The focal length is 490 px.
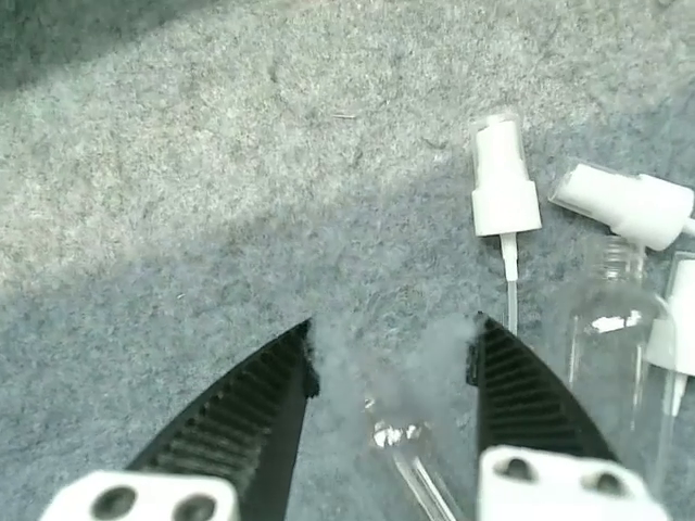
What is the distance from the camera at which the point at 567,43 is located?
18.2 cm

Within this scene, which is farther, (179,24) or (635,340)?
(179,24)

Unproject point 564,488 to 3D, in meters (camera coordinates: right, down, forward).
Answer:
(0.032, 0.034, 0.073)

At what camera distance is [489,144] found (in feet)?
0.572

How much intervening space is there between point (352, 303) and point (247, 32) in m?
0.116

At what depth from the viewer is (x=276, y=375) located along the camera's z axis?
0.373ft

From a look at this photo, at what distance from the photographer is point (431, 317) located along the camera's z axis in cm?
19.6

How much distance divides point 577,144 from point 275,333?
139 millimetres

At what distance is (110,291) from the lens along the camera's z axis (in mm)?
211

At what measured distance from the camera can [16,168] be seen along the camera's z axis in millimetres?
210

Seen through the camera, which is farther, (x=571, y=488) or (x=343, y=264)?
(x=343, y=264)

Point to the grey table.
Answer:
(217, 164)

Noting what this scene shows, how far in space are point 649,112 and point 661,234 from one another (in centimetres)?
4.9

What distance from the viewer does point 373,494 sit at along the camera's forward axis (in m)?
0.206

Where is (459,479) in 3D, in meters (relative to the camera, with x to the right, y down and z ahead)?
(0.046, 0.090, 0.201)

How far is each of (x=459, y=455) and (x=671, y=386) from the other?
0.083 m

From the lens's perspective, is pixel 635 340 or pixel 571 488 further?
pixel 635 340

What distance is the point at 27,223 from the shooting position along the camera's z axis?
212mm

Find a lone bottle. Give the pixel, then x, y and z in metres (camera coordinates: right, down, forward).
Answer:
(397, 434), at (0.021, 0.072, 0.202)
